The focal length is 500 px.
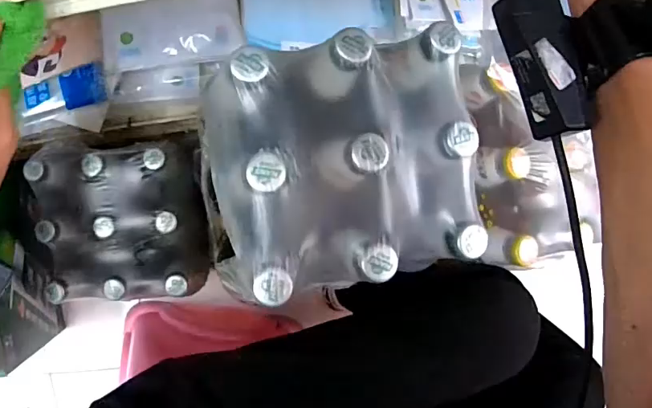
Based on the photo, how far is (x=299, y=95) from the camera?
39.7 centimetres

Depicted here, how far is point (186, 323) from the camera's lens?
746mm

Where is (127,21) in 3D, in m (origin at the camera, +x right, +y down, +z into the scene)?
(-0.240, -0.233, 0.557)

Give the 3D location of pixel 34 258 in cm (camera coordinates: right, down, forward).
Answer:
(-42.2, 7.9, 62.9)

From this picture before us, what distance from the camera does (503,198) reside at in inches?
17.03

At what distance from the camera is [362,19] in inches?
26.16

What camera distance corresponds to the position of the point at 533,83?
21.6 centimetres

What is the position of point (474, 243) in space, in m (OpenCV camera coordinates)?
(0.108, 0.027, 0.346)

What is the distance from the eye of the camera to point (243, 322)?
2.559 feet

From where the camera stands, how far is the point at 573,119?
8.18 inches

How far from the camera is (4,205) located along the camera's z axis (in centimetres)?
55.5

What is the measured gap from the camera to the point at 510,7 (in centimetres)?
21.8
